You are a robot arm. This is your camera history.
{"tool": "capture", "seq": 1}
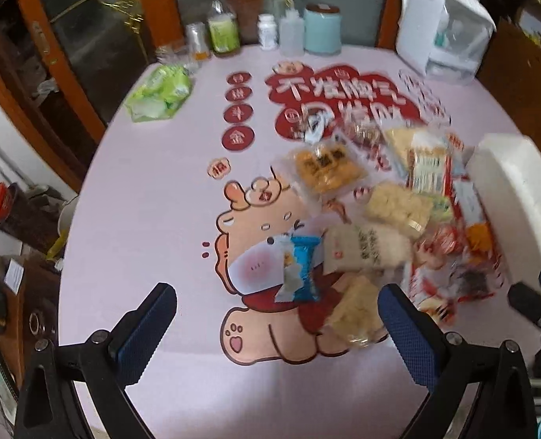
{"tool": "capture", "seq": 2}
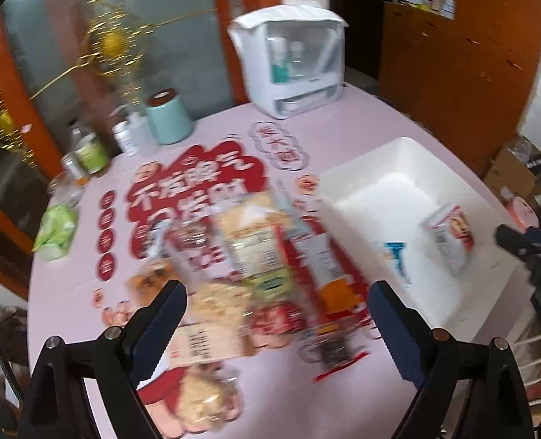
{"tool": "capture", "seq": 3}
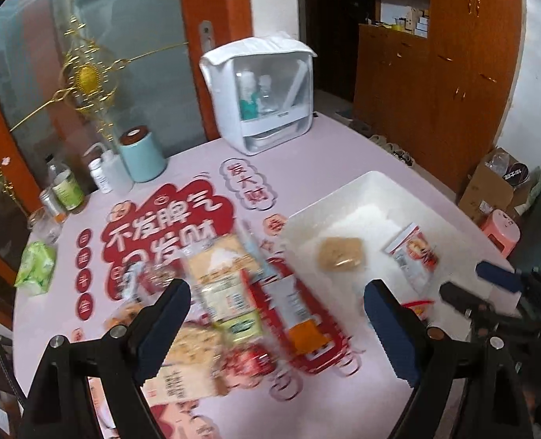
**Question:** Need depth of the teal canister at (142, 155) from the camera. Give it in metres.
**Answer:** 0.56

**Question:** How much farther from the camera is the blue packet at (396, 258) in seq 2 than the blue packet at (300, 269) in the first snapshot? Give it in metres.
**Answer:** 0.09

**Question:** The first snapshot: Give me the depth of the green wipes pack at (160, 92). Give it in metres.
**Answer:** 0.41

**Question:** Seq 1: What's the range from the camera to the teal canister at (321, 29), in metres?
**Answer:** 0.46

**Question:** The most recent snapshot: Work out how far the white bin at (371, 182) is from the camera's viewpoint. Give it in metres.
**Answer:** 0.45

